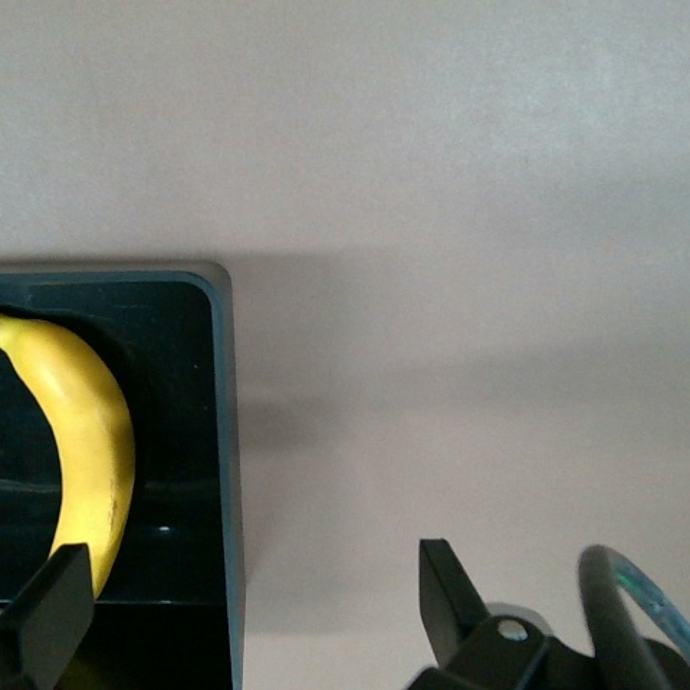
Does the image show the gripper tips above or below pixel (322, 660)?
above
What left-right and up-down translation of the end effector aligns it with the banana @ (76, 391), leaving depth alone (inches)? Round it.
4 inches to the left and 1 inch up
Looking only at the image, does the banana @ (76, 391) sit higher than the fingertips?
yes
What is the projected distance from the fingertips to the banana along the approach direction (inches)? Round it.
4 inches
